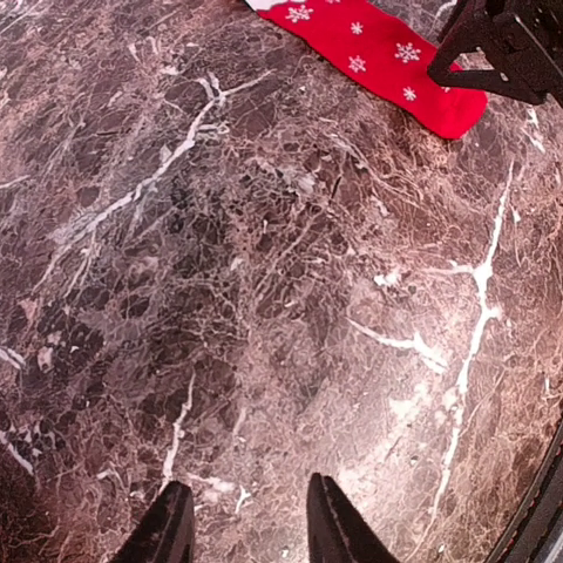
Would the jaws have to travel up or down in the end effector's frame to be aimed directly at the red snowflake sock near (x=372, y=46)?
up
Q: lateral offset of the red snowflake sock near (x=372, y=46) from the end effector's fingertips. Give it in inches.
3.8 in to the right
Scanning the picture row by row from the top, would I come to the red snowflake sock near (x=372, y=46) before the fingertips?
yes
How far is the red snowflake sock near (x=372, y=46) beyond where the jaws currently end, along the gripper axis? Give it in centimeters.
25.3 cm
